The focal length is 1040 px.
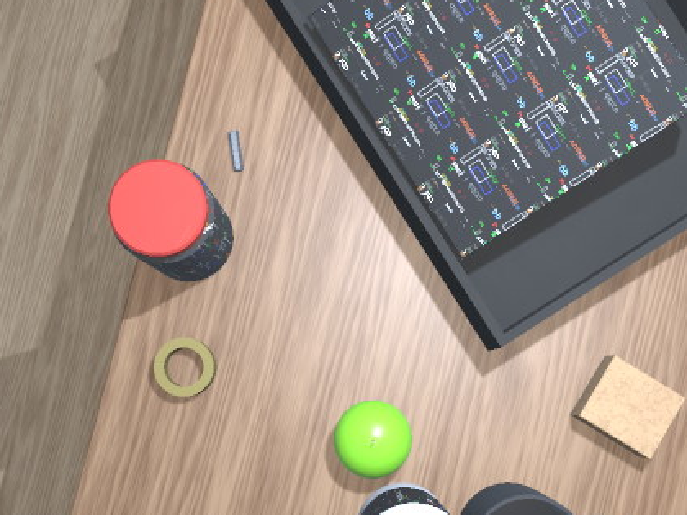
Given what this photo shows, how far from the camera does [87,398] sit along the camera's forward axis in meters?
1.61

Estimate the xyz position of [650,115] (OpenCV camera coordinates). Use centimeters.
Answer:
(22.3, -10.4, 75.2)

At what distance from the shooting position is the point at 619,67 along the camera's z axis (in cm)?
75.5

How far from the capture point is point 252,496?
847 mm

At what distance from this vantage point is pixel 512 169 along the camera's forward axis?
0.78 m

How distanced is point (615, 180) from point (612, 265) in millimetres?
111

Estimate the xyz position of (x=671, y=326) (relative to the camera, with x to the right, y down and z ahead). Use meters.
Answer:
(0.278, 0.058, 0.863)

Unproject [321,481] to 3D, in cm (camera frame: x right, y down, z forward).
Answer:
(-1.8, 18.5, 84.8)

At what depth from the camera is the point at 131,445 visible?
0.85m

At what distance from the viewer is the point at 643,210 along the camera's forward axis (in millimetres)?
873

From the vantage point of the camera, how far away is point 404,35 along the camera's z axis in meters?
0.79

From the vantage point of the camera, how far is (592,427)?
843 millimetres

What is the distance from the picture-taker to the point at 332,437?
33.57 inches
